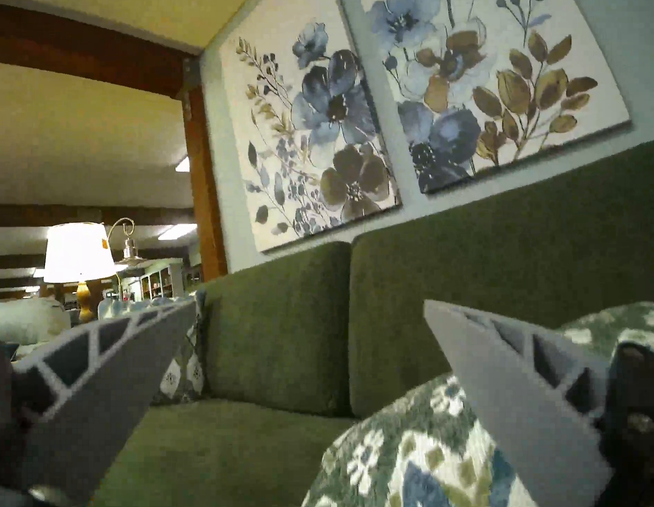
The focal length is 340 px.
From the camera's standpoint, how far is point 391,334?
74.0 cm

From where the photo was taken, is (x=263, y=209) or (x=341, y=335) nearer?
(x=341, y=335)

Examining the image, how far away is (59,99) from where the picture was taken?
204.2cm

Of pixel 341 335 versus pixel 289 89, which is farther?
pixel 289 89

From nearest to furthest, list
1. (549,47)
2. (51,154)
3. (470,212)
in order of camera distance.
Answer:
(470,212)
(549,47)
(51,154)

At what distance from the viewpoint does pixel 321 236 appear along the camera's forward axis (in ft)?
4.659

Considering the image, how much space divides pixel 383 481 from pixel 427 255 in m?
0.556

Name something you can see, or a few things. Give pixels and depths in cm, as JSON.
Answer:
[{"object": "cushion", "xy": [415, 474], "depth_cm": 20.1}]

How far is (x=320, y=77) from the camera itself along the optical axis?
130.9cm

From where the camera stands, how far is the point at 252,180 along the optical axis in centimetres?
165.3

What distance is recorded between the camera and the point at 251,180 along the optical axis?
65.37 inches

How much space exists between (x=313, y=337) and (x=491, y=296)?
45.1 cm

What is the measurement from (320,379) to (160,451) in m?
0.386

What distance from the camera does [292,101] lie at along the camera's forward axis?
1.420 m

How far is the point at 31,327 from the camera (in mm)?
1911

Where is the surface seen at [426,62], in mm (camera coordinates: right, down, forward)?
(331, -618, 1021)

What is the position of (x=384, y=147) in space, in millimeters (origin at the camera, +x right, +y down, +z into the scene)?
(208, -373, 1174)

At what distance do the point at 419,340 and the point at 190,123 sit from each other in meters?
1.937
